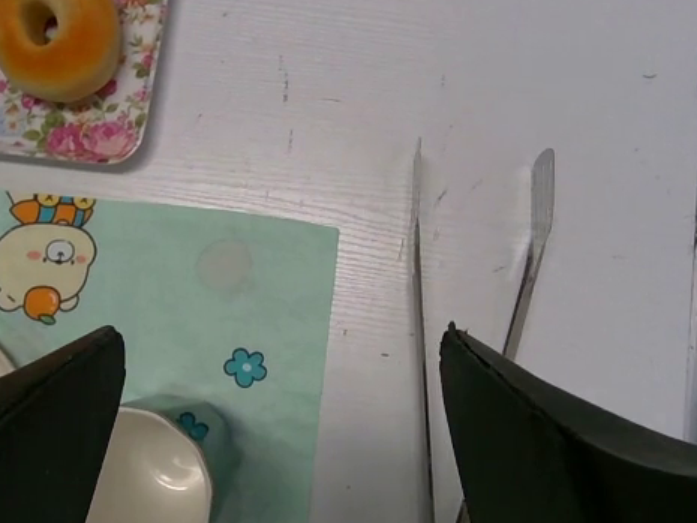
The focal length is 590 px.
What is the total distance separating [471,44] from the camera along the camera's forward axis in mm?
408

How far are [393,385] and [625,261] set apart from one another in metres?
0.17

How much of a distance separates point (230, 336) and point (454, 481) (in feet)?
0.56

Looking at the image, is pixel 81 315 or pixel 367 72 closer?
pixel 81 315

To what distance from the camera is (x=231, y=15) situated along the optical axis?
404 millimetres

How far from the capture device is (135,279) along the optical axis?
378 mm

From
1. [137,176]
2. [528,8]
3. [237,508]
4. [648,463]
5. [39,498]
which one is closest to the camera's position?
[648,463]

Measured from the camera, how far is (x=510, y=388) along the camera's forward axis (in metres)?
0.10

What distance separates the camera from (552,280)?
15.31 inches

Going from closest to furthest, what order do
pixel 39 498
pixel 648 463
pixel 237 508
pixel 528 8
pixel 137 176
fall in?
pixel 648 463
pixel 39 498
pixel 237 508
pixel 137 176
pixel 528 8

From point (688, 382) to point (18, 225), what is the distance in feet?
1.48

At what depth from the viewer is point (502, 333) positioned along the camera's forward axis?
383 mm

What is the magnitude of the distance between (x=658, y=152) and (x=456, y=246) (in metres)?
0.15

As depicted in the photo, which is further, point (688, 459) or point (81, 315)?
point (81, 315)

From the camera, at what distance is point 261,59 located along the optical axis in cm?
40.1

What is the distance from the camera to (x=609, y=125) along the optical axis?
404 millimetres

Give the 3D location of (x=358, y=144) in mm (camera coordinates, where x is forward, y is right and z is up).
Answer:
(396, 6, 78)

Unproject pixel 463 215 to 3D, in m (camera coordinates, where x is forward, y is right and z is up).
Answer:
(0.392, 0.075, 0.030)

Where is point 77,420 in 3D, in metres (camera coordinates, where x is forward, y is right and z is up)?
(0.115, -0.056, -0.033)

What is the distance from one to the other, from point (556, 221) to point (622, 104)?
3.64 inches

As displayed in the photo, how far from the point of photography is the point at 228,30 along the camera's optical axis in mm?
403

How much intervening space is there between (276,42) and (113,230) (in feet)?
0.56

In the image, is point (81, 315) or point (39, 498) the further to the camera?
point (81, 315)
